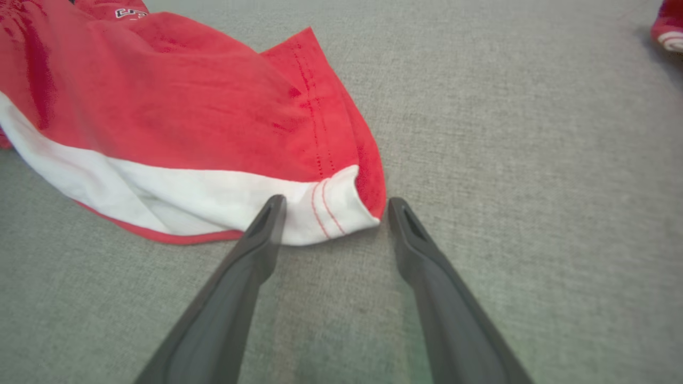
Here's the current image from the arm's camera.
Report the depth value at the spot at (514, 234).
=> approx. 9 centimeters
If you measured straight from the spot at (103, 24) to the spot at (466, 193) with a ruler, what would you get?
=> approx. 22 centimeters
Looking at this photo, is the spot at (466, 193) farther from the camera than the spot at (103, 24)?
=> no
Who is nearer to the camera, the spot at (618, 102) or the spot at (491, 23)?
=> the spot at (618, 102)
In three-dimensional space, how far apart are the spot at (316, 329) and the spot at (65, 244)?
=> approx. 13 centimeters
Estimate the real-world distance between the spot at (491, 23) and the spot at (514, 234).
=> approx. 17 centimeters
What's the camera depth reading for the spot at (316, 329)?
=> approx. 9 centimeters
